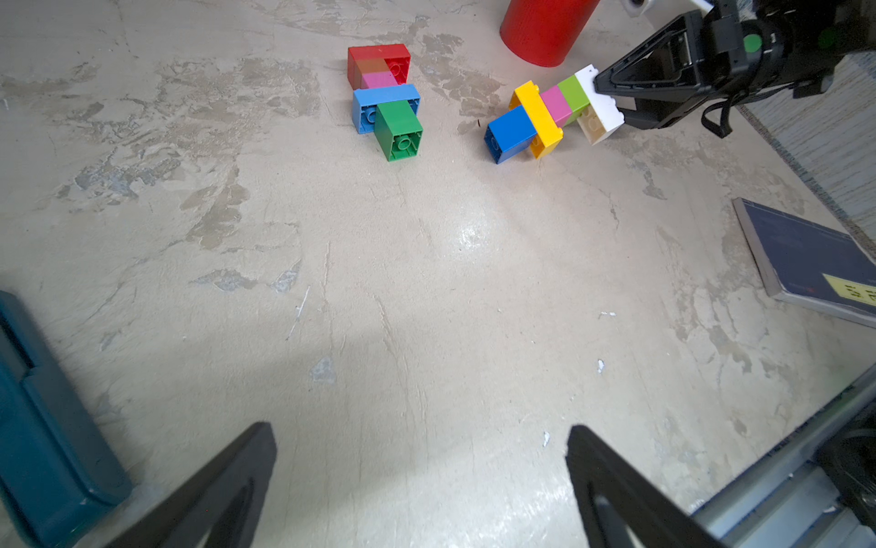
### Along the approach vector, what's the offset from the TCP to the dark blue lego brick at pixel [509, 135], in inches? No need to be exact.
10

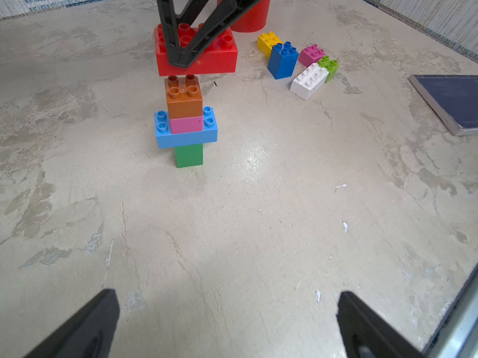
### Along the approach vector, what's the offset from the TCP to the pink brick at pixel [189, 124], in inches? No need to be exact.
6

